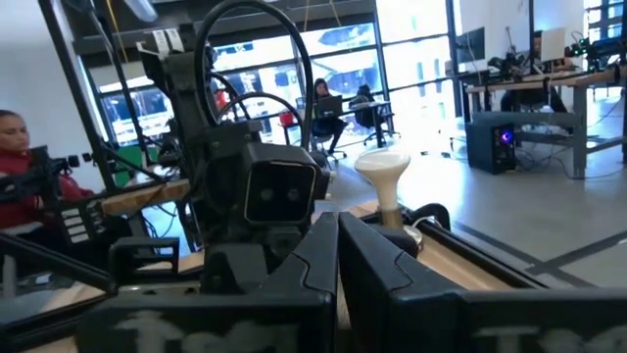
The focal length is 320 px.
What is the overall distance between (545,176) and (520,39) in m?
1.74

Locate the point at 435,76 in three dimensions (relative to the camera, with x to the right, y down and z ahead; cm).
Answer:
(199.6, -155.6, 512.8)

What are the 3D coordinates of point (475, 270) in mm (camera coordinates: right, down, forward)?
(241, 142, 466)

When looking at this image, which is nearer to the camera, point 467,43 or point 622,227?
point 622,227

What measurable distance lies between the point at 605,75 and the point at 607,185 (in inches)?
33.23

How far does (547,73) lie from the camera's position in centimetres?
288.5

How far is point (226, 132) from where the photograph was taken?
0.24 meters

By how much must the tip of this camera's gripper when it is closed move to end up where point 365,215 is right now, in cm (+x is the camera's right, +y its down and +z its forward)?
(10.4, 7.0, 56.7)

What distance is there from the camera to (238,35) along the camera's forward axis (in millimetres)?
4442

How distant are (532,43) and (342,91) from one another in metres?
2.49

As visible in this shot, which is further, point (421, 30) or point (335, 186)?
point (421, 30)

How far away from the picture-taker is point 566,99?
287.4 cm

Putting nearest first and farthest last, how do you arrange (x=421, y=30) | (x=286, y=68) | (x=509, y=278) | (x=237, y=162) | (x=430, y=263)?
(x=237, y=162)
(x=509, y=278)
(x=430, y=263)
(x=286, y=68)
(x=421, y=30)

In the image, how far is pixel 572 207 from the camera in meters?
2.25

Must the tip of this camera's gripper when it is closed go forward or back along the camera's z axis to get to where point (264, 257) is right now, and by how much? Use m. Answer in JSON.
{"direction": "forward", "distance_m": 0.061}

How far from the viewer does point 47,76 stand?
340.5 centimetres

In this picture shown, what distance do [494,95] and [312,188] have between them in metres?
4.00

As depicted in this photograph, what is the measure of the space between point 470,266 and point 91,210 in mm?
1625

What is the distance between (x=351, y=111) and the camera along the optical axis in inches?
178.56

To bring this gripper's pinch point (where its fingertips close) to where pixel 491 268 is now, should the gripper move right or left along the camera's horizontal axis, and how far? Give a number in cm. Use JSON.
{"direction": "right", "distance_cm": 24.5}

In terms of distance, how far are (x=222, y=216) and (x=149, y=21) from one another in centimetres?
451.4

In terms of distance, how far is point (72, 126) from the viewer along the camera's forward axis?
3.53 meters

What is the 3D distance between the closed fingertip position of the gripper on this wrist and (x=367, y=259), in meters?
0.04

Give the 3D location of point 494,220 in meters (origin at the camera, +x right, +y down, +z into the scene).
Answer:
(1.329, 0.341, 2.308)

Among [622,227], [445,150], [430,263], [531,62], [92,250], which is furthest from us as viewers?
[445,150]

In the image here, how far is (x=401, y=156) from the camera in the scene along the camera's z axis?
0.52 meters

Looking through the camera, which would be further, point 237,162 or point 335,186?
point 335,186
